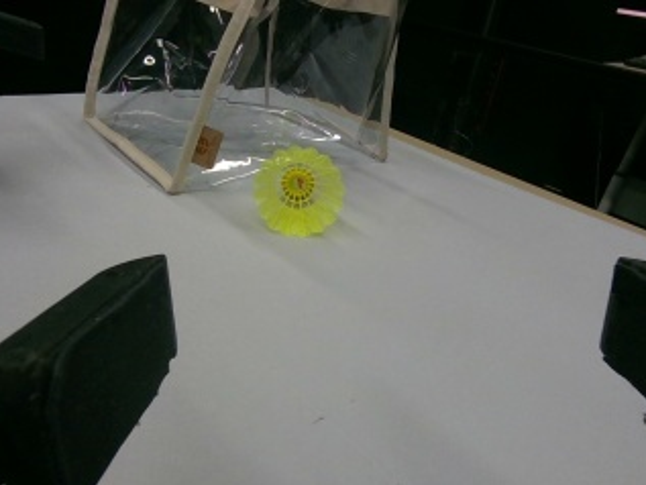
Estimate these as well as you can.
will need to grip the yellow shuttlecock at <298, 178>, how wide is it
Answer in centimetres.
Around 6.4 cm
